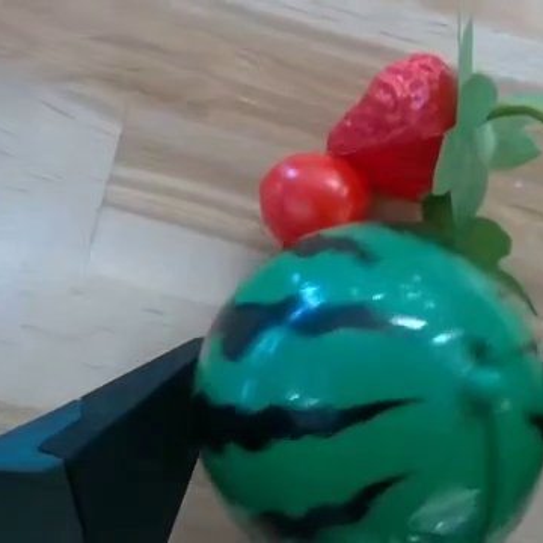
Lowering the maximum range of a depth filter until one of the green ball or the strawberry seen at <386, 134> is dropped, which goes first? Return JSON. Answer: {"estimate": "the strawberry"}
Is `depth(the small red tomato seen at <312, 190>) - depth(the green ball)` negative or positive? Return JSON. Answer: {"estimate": "positive"}
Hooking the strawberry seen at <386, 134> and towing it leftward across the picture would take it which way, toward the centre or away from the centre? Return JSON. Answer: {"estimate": "toward the centre"}
